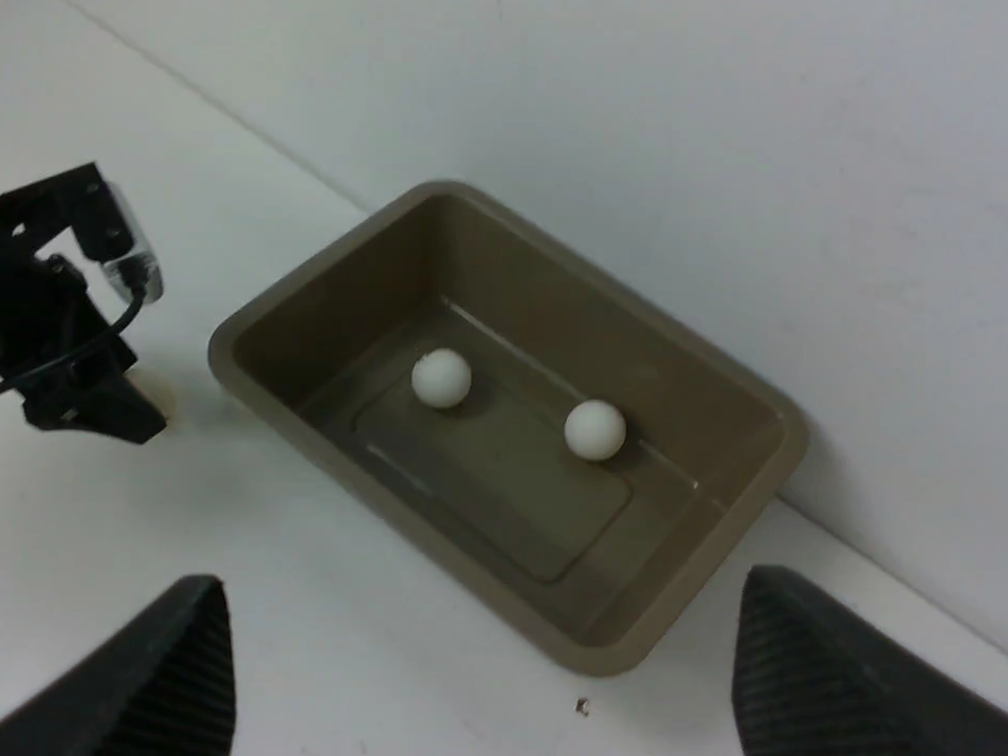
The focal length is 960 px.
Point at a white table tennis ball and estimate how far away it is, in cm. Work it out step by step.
Pixel: (441, 373)
Edges: (415, 392), (469, 365)
Apparent span = √((469 − 415)² + (392 − 365)²) = 60 px
True span ≈ 4.1 cm
Distance = focal length × true span ÷ apparent span = 960 × 4.1 ÷ 60 = 65.6 cm
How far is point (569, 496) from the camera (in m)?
0.635
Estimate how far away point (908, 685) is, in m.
0.086
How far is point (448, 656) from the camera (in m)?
0.566
